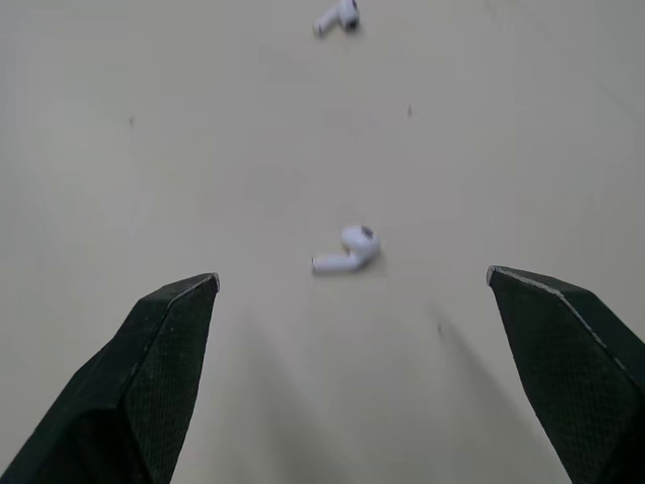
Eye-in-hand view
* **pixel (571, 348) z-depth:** 0.069 m
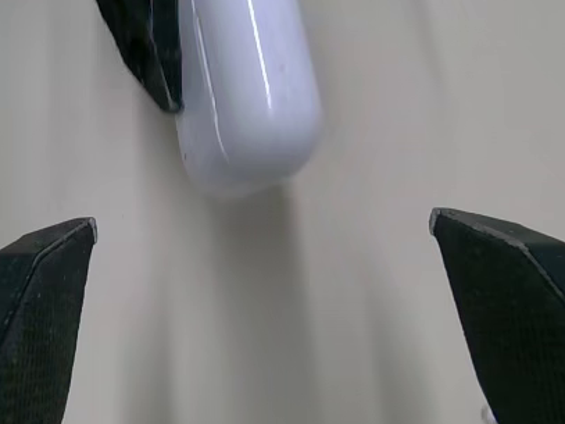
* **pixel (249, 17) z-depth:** 0.113 m
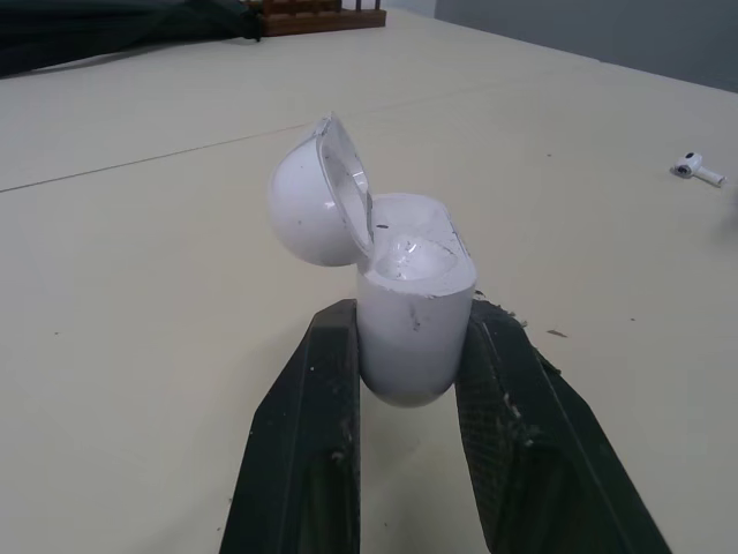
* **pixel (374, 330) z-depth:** 0.077 m
